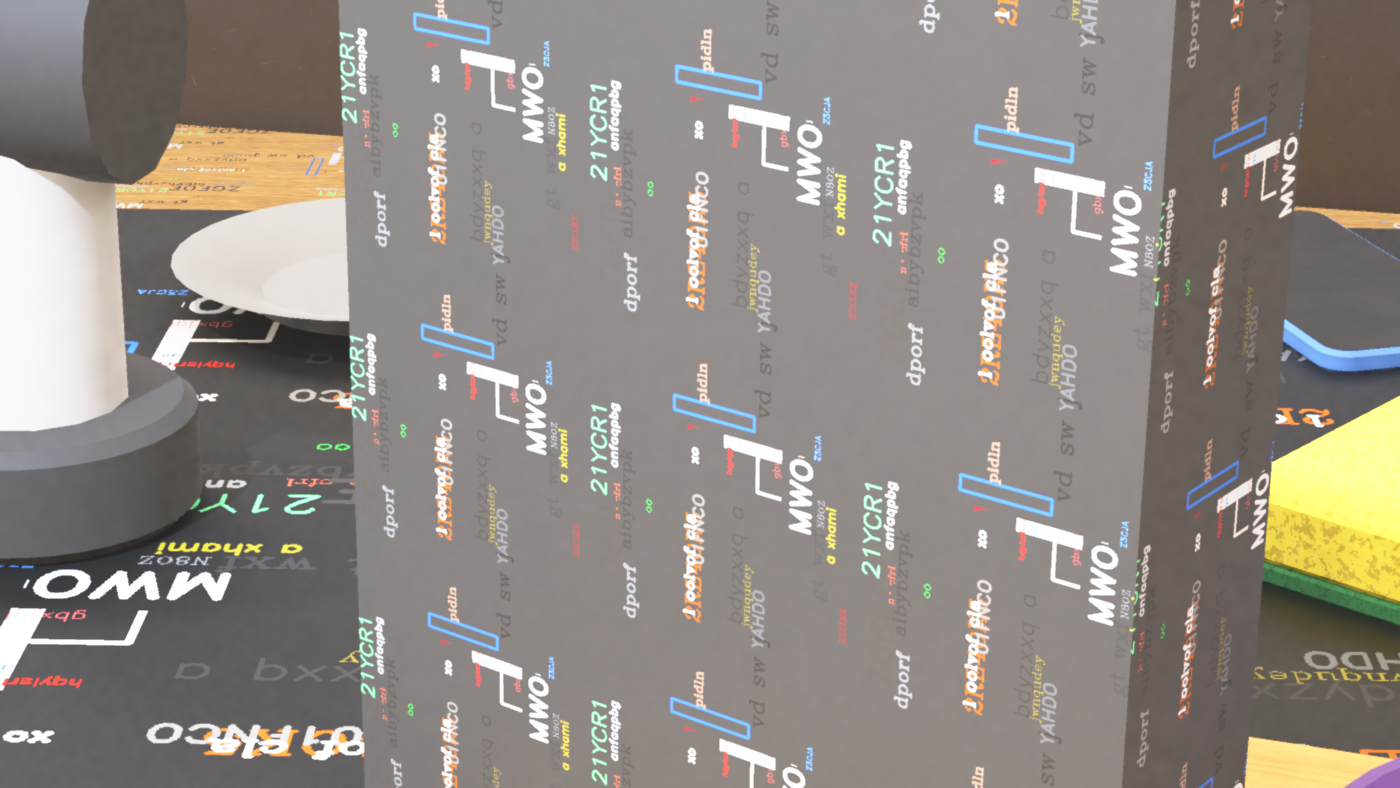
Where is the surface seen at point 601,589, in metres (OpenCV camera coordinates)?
(-0.020, 0.040, 0.604)

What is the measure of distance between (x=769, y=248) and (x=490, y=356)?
7.9 centimetres

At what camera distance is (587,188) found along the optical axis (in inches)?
22.66

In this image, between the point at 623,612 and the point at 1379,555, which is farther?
the point at 1379,555

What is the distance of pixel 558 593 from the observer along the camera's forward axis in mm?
612

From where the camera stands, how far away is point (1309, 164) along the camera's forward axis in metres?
4.011

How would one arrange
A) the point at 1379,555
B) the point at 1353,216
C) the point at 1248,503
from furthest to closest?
the point at 1353,216, the point at 1379,555, the point at 1248,503

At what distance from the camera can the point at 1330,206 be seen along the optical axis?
4.025 meters

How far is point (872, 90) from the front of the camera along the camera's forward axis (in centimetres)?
52.8

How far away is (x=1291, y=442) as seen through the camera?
94.7cm

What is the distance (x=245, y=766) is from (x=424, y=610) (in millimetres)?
120

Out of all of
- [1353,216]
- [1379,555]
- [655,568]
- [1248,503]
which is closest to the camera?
[1248,503]

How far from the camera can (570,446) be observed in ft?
1.961

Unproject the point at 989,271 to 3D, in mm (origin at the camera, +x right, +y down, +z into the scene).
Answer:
(51, -22, 524)

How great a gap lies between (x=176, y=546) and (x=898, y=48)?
401 mm

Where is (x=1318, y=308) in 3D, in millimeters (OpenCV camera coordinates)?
(219, -30, 1046)

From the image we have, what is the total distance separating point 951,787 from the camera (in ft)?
1.845

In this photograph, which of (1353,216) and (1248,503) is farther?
(1353,216)

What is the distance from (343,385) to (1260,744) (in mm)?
364

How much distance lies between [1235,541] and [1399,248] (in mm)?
614

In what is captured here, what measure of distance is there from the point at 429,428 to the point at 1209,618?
6.71 inches

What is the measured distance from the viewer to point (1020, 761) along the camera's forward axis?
0.550 m
